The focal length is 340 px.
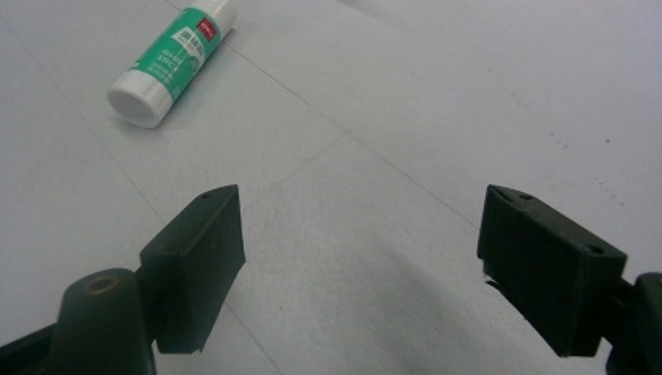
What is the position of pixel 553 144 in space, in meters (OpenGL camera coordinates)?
(0.113, 0.022, -0.171)

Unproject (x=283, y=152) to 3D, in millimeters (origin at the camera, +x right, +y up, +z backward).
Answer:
(-23, 17, -168)

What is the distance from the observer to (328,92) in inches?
7.52

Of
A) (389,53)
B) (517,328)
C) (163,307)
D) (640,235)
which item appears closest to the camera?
(163,307)

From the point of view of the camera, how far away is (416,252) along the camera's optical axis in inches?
5.49

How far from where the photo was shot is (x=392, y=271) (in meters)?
0.135

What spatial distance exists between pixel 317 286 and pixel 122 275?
3.13 inches

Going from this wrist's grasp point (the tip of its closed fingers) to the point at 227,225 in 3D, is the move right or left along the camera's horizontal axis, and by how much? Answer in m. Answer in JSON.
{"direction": "left", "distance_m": 0.035}

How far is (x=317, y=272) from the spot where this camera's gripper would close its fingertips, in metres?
0.038

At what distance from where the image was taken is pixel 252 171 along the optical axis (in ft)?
0.530

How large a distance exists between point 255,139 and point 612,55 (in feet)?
0.737

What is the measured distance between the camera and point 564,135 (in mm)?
174

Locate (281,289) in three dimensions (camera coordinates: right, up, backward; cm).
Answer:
(-1.9, -4.0, -13.1)

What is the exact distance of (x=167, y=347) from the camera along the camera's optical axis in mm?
69

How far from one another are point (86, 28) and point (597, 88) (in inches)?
12.67

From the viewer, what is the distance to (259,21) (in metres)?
0.230

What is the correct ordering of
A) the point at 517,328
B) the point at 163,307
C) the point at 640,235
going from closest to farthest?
the point at 163,307 → the point at 517,328 → the point at 640,235

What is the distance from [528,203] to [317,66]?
153 millimetres

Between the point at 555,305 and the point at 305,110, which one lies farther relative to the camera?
the point at 305,110

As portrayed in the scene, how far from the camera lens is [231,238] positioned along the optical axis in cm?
9.0

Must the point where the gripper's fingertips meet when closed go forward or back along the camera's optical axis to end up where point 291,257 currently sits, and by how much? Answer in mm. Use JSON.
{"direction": "forward", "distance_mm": 26}

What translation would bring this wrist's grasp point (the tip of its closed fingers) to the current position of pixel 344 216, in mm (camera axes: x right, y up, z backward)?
(-3, -6, -36)

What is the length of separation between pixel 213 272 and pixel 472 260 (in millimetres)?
104

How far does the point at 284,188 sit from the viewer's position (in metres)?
0.156

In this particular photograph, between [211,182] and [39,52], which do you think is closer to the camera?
[211,182]

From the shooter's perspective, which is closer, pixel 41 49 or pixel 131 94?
pixel 131 94

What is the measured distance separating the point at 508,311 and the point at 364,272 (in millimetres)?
55
